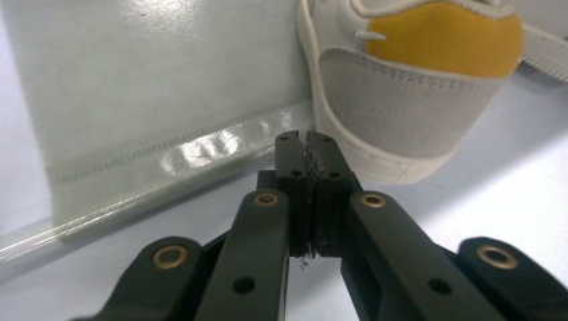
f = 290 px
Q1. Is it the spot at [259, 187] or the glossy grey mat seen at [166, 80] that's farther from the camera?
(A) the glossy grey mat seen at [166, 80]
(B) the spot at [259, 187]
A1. (A) the glossy grey mat seen at [166, 80]

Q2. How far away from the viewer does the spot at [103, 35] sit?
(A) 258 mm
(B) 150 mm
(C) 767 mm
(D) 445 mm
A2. (B) 150 mm

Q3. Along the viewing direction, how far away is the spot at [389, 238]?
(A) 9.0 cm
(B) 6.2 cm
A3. (B) 6.2 cm

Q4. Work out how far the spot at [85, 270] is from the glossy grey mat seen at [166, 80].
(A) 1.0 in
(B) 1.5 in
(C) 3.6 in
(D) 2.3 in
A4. (C) 3.6 in

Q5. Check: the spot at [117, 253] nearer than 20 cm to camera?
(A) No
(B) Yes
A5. (B) Yes

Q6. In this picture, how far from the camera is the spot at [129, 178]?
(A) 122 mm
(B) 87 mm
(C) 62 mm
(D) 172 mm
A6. (A) 122 mm

